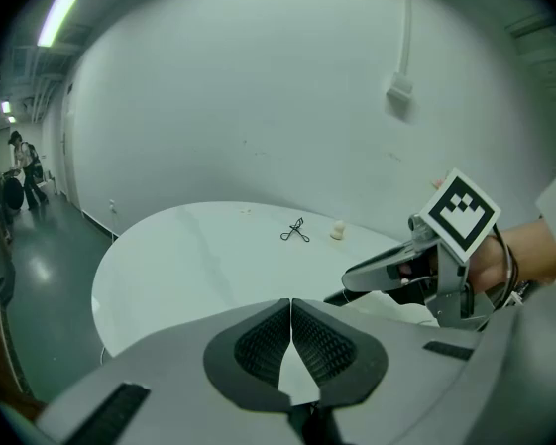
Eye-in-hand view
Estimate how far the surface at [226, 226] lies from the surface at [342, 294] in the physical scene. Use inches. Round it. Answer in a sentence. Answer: I'd say 12 inches.
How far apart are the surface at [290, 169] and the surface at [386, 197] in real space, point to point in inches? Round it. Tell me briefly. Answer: Best guess: 16 inches.
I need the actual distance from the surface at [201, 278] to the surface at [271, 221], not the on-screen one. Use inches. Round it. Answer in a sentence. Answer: My estimate is 11 inches.
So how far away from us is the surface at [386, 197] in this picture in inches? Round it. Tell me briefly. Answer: Somewhere near 21 inches.
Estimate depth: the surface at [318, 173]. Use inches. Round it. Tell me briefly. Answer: 22 inches or so.
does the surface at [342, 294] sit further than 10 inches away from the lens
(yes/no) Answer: no
